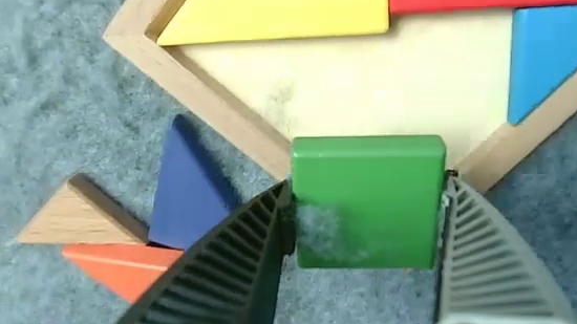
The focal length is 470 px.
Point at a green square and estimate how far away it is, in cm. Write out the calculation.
Position in the image: (367, 192)
Edge pixels: (297, 202), (439, 202)
Size in the image = 439 - 297 = 142 px
Real size: about 3.6 cm
Depth = focal length * real size / size in the image = 470 * 3.6 / 142 = 11.9 cm
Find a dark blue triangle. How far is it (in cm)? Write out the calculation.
Position in the image: (194, 197)
Edge pixels: (159, 178), (235, 192)
Size in the image = sqrt((235 - 159)^2 + (192 - 178)^2) = 77 px
Real size: about 2.5 cm
Depth = focal length * real size / size in the image = 470 * 2.5 / 77 = 15.3 cm
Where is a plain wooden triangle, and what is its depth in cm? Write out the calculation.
Position in the image: (80, 215)
Edge pixels: (81, 175), (82, 242)
Size in the image = sqrt((82 - 81)^2 + (242 - 175)^2) = 67 px
Real size: about 2.3 cm
Depth = focal length * real size / size in the image = 470 * 2.3 / 67 = 16.1 cm
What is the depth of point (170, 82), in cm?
14.3
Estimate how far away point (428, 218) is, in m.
0.121
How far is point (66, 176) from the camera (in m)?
0.165
